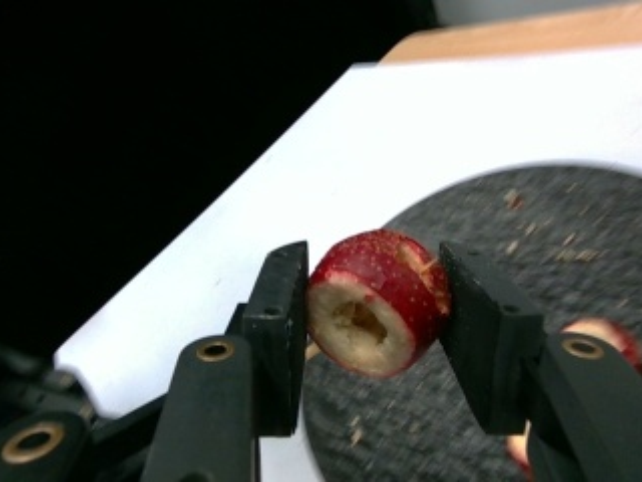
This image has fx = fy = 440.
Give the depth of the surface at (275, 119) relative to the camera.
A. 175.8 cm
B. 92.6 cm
B.
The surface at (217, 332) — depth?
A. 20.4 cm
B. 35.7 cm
B.
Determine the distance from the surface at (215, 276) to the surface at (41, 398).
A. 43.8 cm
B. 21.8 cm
B.
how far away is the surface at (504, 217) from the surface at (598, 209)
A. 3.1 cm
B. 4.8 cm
B.
